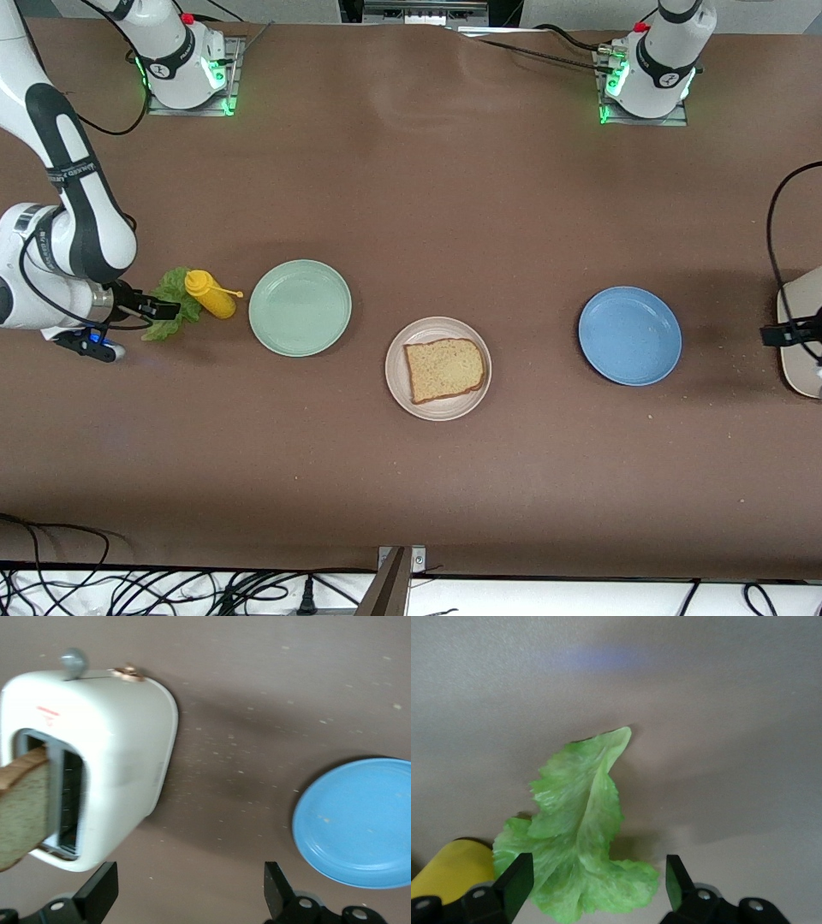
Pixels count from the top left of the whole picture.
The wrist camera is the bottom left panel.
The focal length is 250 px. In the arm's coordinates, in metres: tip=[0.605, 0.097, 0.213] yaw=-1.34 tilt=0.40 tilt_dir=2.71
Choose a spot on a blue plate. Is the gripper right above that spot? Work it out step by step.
Blue plate: at (357, 820)
Where the gripper would land: (238, 756)
Offset right in the image ≈ 0.171 m
Offset up in the image ≈ -0.080 m
Image right, in the arm's axes = (cos(yaw), sin(yaw)) = (cos(-1.34), sin(-1.34)) = (0.229, -0.973)
Image up, in the arm's axes = (-sin(yaw), cos(yaw)) = (0.973, 0.229)
Move = offset right × image right + offset up × image up = 0.171 × (0.229, -0.973) + (-0.080) × (0.973, 0.229) = (-0.039, -0.185) m
Target = tip + move = (0.605, 0.097) + (-0.039, -0.185) = (0.566, -0.088) m
Distance to move = √((-0.039)² + (-0.185)²) = 0.189 m
Lined up (within 0.02 m)? 0.189 ≥ 0.02, so no
